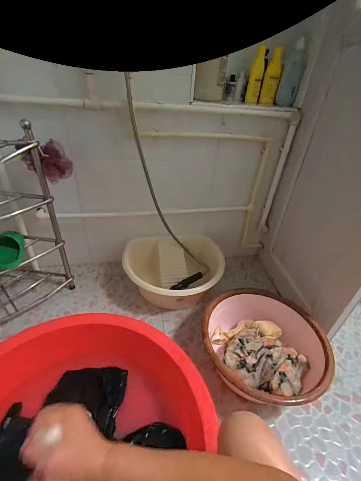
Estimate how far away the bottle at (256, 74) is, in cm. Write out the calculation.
Edges: (262, 44), (250, 104)
True size ≈ 24.1 cm
Apparent size = √((262 - 250)² + (104 - 44)²) = 61 px
Focal length ≈ 240 px
Distance from the camera = focal length · true size / apparent size = 240 · 24.1 / 61 = 94.8 cm
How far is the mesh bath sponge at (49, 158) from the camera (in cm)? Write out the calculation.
Edges: (15, 145), (71, 175)
True size ≈ 21.5 cm
Apparent size = √((71 - 15)² + (175 - 145)²) = 64 px
Distance from the camera = focal length · true size / apparent size = 240 · 21.5 / 64 = 80.6 cm
